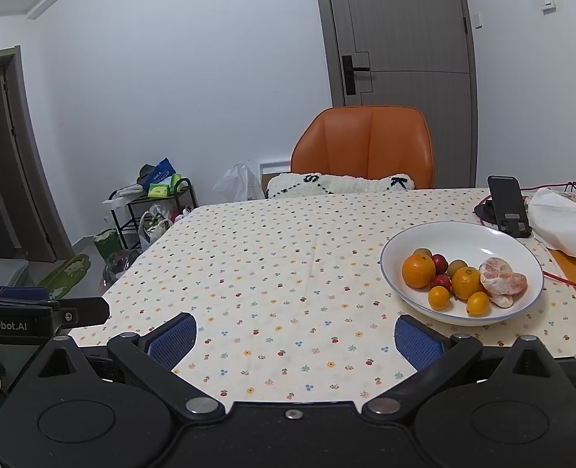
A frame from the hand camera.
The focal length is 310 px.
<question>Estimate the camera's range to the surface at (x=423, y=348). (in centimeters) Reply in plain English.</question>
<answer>The surface at (x=423, y=348) lies at roughly 10.0 centimeters from the camera.</answer>
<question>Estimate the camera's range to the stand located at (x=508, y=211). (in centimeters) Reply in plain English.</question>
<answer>The stand located at (x=508, y=211) lies at roughly 42.6 centimeters from the camera.</answer>
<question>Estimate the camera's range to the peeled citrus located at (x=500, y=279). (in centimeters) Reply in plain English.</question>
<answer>The peeled citrus located at (x=500, y=279) lies at roughly 27.3 centimeters from the camera.</answer>
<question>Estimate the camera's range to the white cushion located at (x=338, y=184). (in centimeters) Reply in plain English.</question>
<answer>The white cushion located at (x=338, y=184) lies at roughly 91.3 centimeters from the camera.</answer>
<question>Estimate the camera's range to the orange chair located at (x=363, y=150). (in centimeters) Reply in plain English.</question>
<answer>The orange chair located at (x=363, y=150) lies at roughly 95.7 centimeters from the camera.</answer>
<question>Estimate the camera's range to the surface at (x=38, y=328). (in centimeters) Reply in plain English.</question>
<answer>The surface at (x=38, y=328) lies at roughly 12.7 centimeters from the camera.</answer>
